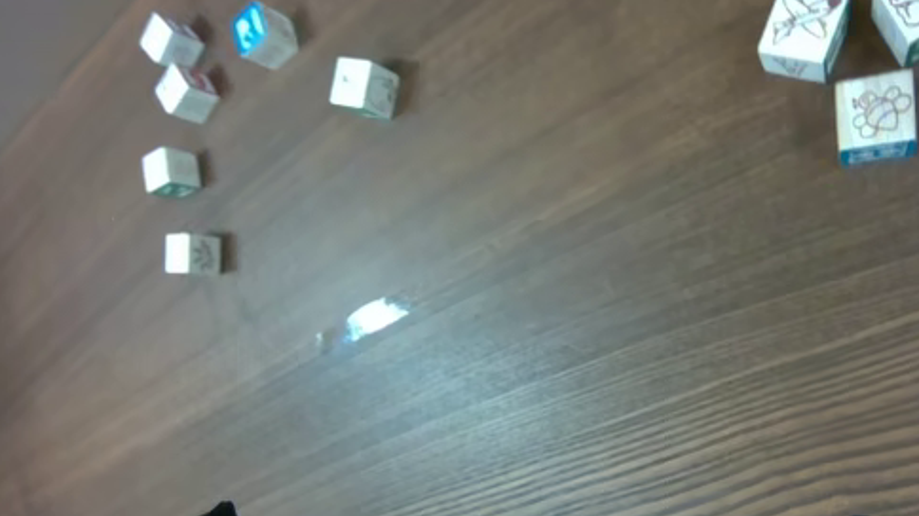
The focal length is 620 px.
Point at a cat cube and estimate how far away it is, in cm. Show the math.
Position in the image: (807, 18)
Endpoints: (768, 26), (842, 41)
Apparent size = √((842 − 768)² + (41 − 26)²) = 76 px
Physical size ≈ 3.3 cm
Depth = focal length × physical size / apparent size = 620 × 3.3 / 76 = 26.9 cm
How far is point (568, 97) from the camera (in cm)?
36.2
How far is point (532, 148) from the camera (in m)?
0.372
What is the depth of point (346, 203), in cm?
44.2
